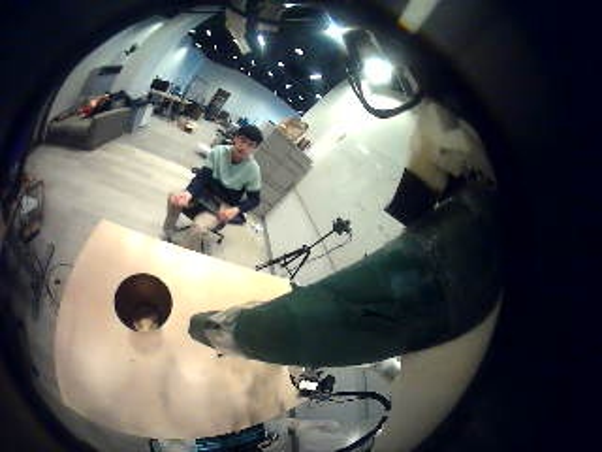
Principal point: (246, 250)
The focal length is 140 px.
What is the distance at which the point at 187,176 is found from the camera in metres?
2.051

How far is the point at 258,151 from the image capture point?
67.73 inches

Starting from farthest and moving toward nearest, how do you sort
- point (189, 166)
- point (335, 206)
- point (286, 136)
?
point (189, 166), point (286, 136), point (335, 206)

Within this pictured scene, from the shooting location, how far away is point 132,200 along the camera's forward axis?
1231 millimetres

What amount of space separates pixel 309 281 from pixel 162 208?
74.08 inches

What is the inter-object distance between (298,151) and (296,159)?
0.399 feet

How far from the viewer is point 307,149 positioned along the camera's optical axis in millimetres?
1757

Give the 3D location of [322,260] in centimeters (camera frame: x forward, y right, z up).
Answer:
(141.1, 79.6, -10.9)

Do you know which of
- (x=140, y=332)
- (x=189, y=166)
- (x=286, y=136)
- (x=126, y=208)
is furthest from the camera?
(x=189, y=166)

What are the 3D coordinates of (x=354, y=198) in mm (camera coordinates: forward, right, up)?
(1238, 1141, 563)

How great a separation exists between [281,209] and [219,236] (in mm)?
1178

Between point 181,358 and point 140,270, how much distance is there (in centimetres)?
34.1

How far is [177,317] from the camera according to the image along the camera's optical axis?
436 millimetres

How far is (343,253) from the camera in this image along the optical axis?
1231 millimetres

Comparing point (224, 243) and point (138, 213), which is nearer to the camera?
point (138, 213)

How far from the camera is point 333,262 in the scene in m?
1.293

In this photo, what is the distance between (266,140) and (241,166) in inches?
42.11

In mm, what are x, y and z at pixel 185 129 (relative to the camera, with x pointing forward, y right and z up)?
(2944, -1789, 3443)

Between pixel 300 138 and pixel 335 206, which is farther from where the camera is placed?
pixel 300 138

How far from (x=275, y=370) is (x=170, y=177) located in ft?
8.011

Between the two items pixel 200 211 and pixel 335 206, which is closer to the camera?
pixel 200 211

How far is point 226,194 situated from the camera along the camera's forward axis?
116.4 centimetres

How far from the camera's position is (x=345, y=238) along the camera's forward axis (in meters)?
1.249
